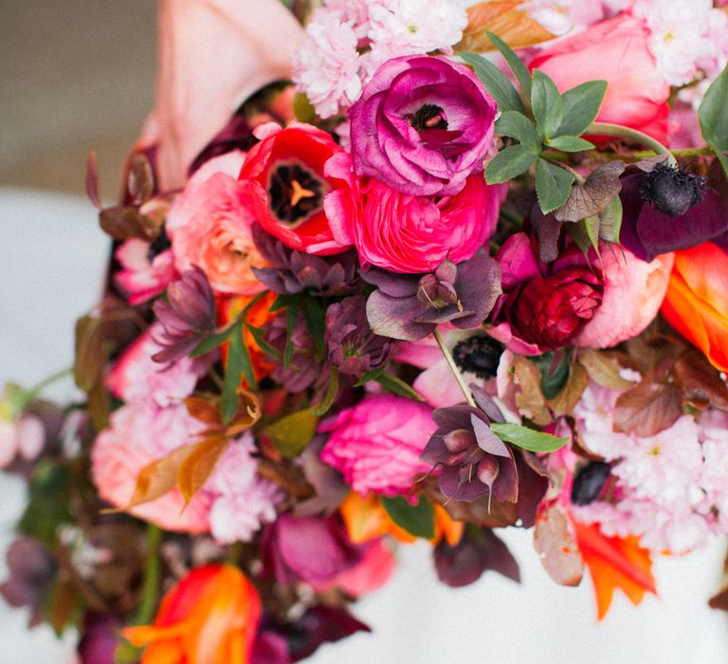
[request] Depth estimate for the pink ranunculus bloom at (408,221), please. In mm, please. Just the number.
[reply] 452
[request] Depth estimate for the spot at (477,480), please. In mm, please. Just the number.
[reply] 462
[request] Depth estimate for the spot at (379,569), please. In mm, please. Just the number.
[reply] 643
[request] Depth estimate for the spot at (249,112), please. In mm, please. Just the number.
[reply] 599
